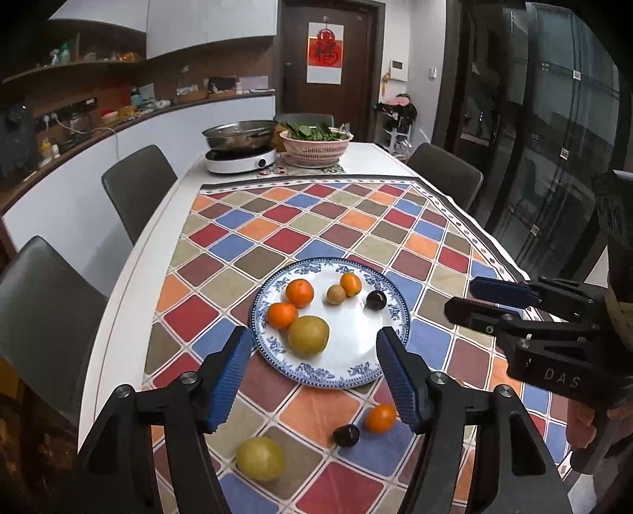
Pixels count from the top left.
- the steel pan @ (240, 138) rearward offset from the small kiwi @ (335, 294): 30.3 centimetres
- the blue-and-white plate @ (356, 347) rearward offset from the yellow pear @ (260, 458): 13.2 centimetres
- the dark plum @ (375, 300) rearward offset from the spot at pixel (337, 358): 4.7 centimetres
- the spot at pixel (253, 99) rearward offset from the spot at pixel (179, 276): 108.8 centimetres
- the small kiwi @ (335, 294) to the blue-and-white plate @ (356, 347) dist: 8.1 centimetres
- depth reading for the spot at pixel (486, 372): 26.0 centimetres
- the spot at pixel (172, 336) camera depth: 29.5 centimetres
